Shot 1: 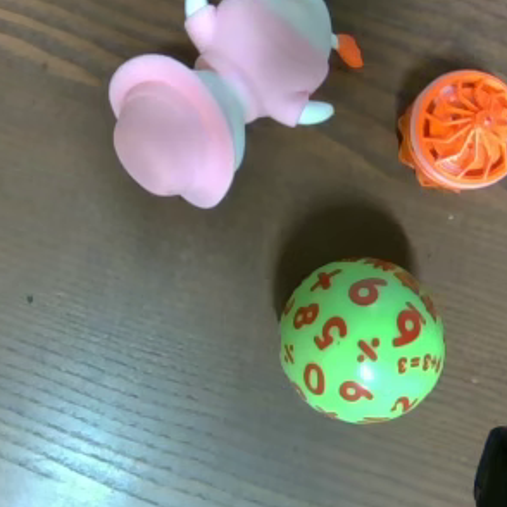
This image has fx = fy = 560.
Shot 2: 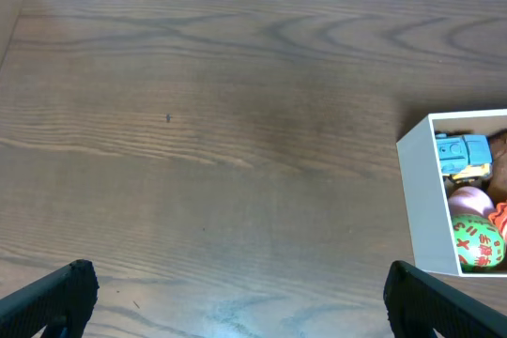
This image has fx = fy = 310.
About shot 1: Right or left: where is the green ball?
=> right
